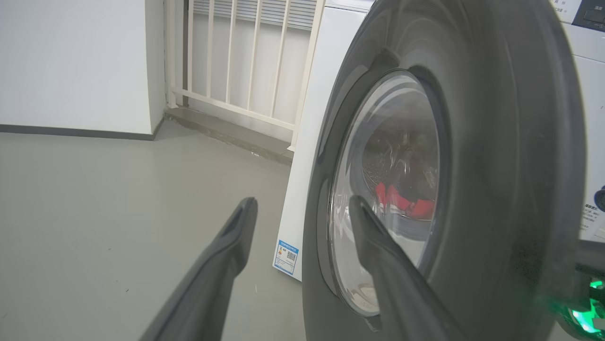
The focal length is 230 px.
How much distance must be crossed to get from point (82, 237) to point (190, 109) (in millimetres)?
1122

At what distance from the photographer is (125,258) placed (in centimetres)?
63.2

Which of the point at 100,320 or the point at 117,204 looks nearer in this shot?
the point at 100,320

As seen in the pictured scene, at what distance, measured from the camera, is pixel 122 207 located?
0.82m

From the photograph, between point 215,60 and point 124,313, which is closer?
point 124,313

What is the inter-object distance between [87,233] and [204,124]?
36.78 inches

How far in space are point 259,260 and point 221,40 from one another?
1240 mm

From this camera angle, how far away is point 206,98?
1464mm

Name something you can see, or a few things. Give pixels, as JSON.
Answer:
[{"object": "glass", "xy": [406, 203]}, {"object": "door", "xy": [496, 141]}, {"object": "white wall", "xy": [71, 62]}]

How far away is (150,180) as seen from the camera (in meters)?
1.00

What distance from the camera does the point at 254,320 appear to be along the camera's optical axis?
56.4 centimetres

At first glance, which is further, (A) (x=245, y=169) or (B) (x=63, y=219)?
(A) (x=245, y=169)

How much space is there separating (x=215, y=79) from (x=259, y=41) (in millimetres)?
385

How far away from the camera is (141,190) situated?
931 millimetres

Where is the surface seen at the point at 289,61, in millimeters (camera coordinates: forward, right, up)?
(1236, -72, 560)

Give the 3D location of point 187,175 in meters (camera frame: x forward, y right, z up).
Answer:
(1.097, -0.552, -0.050)

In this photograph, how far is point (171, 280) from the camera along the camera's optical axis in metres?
0.60

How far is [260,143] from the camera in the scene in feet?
4.57
